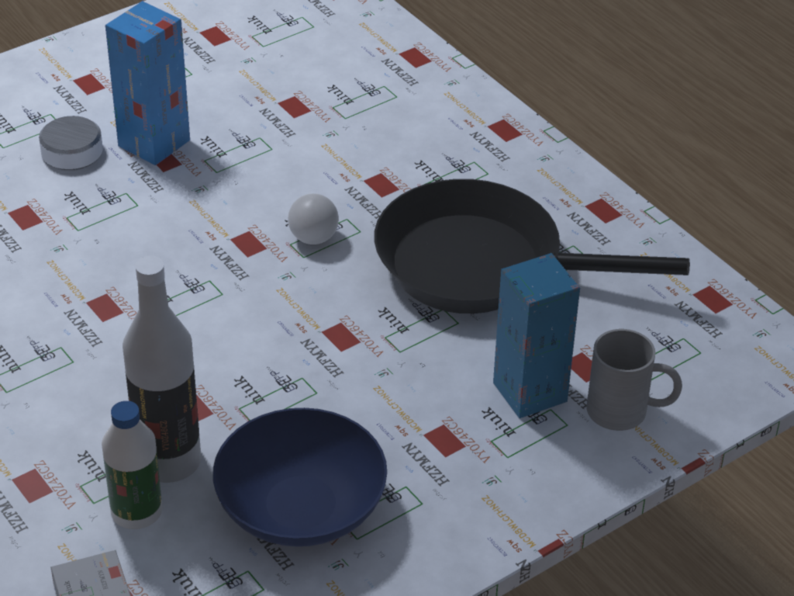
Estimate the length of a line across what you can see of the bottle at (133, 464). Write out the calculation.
Physical span ~ 5.6 cm
Edge pixels: (105, 468), (156, 461)
Span in pixels = sqrt((156 - 105)**2 + (468 - 461)**2) = 51 px
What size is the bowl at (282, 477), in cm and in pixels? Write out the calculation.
Physical span ~ 19.5 cm
Edge pixels: (213, 482), (387, 471)
Span in pixels = sqrt((387 - 213)**2 + (482 - 471)**2) = 174 px
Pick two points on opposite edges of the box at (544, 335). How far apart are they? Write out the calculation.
Physical span ~ 9.2 cm
Edge pixels: (497, 332), (573, 338)
Span in pixels = sqrt((573 - 497)**2 + (338 - 332)**2) = 76 px
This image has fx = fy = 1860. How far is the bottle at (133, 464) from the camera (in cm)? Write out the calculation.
Distance = focal length * physical span / span in pixels = 1860 * 5.6 / 51 = 204.2 cm
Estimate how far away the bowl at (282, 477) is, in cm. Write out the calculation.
Distance = focal length * physical span / span in pixels = 1860 * 19.5 / 174 = 208.4 cm
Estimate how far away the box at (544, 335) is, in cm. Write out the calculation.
Distance = focal length * physical span / span in pixels = 1860 * 9.2 / 76 = 225.2 cm
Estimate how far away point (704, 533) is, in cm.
322.7
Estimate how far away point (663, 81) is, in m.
4.201
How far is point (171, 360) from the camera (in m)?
2.020
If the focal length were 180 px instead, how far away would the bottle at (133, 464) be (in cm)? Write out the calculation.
Distance = focal length * physical span / span in pixels = 180 * 5.6 / 51 = 19.8 cm
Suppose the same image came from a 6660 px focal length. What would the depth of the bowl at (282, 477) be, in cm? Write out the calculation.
Distance = focal length * physical span / span in pixels = 6660 * 19.5 / 174 = 746.4 cm
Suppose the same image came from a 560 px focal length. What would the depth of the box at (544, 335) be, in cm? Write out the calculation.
Distance = focal length * physical span / span in pixels = 560 * 9.2 / 76 = 67.8 cm
